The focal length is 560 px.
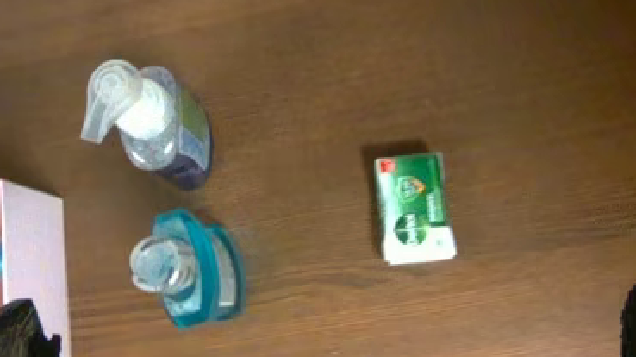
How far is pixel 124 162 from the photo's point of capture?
526 mm

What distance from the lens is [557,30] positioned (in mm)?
518

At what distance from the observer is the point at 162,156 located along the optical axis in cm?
41.3

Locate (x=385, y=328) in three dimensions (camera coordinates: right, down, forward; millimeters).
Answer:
(55, 123, 476)

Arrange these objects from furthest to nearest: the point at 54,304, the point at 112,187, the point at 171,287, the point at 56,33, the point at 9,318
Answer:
the point at 56,33 > the point at 112,187 > the point at 54,304 > the point at 171,287 > the point at 9,318

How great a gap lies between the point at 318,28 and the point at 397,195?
0.19 m

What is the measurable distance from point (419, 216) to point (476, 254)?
6.5cm

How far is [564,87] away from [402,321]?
0.839 feet

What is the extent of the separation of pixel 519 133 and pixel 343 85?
0.540 feet

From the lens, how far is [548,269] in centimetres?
47.5

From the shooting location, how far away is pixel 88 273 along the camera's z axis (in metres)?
0.51

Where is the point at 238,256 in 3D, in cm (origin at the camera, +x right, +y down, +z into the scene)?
(-6.7, 6.5, 48.2)

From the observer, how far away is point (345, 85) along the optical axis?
1.716 feet

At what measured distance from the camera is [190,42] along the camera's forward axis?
0.55m

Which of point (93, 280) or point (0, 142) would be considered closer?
point (93, 280)

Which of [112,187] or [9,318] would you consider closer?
[9,318]

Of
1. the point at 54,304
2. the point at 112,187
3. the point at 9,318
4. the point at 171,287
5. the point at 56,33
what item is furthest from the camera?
the point at 56,33

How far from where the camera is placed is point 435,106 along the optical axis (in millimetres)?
512

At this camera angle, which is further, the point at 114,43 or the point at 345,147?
the point at 114,43

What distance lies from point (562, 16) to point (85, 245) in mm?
493

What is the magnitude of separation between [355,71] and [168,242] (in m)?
0.27

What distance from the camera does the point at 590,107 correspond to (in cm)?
50.0

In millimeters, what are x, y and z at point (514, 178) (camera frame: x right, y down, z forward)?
(171, -1, 493)
